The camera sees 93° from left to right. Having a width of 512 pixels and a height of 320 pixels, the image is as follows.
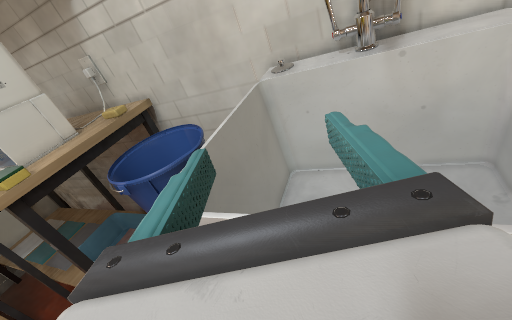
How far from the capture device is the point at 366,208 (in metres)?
0.07

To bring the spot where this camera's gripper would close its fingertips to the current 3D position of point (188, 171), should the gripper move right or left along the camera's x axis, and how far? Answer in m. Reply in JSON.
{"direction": "left", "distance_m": 0.051}

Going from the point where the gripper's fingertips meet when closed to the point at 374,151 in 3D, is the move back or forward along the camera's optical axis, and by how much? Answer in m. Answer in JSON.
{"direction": "back", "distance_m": 0.077}

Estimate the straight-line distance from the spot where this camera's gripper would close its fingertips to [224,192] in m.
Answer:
0.31

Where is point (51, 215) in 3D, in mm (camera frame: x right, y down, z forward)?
(-1582, 429, 1882)

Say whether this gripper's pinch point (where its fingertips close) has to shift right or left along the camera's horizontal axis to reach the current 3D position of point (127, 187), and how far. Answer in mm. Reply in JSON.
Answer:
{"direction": "left", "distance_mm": 321}

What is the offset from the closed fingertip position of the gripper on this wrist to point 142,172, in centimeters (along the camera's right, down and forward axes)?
(-37.1, 5.1, 59.2)

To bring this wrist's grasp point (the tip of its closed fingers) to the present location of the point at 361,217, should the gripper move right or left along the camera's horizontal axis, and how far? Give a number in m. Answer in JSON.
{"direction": "right", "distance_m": 0.019}

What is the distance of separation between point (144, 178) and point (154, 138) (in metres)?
0.27

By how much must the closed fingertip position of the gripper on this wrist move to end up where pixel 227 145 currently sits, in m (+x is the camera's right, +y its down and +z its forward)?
(-0.068, -0.019, 0.321)

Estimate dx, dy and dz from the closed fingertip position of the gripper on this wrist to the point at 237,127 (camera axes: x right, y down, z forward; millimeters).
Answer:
(-50, -62, 363)

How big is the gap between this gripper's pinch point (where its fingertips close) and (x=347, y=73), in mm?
499

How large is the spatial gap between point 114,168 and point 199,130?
0.862 feet

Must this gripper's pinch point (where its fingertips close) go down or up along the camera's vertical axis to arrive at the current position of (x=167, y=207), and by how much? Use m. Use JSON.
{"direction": "down", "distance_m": 0.034}

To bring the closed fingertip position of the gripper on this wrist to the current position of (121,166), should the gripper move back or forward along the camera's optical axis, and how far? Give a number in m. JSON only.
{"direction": "forward", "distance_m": 0.530}

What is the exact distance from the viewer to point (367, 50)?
0.58 meters

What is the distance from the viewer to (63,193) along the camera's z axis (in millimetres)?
1923

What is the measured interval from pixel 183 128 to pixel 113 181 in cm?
26.9

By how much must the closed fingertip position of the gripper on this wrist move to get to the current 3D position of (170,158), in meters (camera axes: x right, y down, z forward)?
(-0.300, 0.006, 0.644)

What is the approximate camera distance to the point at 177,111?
3.294 feet
